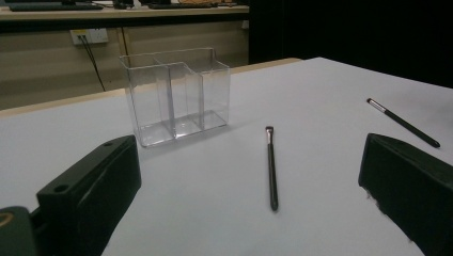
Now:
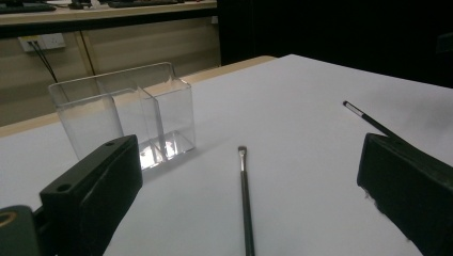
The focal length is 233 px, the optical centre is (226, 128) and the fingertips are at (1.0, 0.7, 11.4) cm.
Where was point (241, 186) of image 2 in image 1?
[268, 156]
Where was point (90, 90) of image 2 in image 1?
[149, 63]
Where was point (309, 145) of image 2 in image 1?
[331, 130]
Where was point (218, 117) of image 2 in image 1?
[248, 104]
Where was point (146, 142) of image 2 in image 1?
[185, 117]
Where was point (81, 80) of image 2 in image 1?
[144, 53]
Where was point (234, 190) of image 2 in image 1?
[261, 158]
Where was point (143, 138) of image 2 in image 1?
[182, 113]
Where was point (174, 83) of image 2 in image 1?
[215, 66]
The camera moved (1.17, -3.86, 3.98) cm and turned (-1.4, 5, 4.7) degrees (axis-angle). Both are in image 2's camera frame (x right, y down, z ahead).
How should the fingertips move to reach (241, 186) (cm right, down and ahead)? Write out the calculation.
Match in image 1: (268, 156)
Lens distortion: small
Without the rotation = (268, 156) rotated by (1.4, -5, -4.7) degrees = (249, 147)
Shift in y = 147 - 186 = -39 px
Pixels from centre = 147 - 128 = 19 px
Depth = (focal length · move down - pixels from centre · move ahead) / shift = (233 · (-3.86) - 19 · 3.98) / (-39) = (-899.38 - 75.62) / (-39) = -975 / (-39) = 25.0 cm
Right of the camera = (x - centre x) · depth / focal length = (241 - 226) · 25.0 / 233 = 1.6 cm
Down from the camera = (y - centre y) · depth / focal length = (186 - 128) · 25.0 / 233 = 6.2 cm
Offset = (right, down, depth) - fingertips = (1.6, 6.2, 25.0) - (1.0, 0.7, 11.4) = (0.6, 5.5, 13.6) cm
Between the fingers? no
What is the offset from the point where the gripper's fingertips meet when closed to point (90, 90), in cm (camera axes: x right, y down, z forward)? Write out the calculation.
Match in image 1: (149, 63)
Lens distortion: small
Without the rotation = (149, 63) rotated by (1.4, -5, -4.7) degrees = (119, 62)
Shift in x = 119 - 90 = 29 px
Pixels from centre = 119 - 226 = -107 px
Depth = (focal length · move right - pixels from centre · move ahead) / shift = (233 · 1.17 - (-107) · 3.98) / 29 = (272.61 - (-425.86)) / 29 = 698.47 / 29 = 24.1 cm
Right of the camera ≈ -14.3 cm
Down from the camera ≈ -4.0 cm
Offset = (right, down, depth) - fingertips = (-14.3, -4.0, 24.1) - (1.0, 0.7, 11.4) = (-15.3, -4.7, 12.7) cm
Between the fingers? no
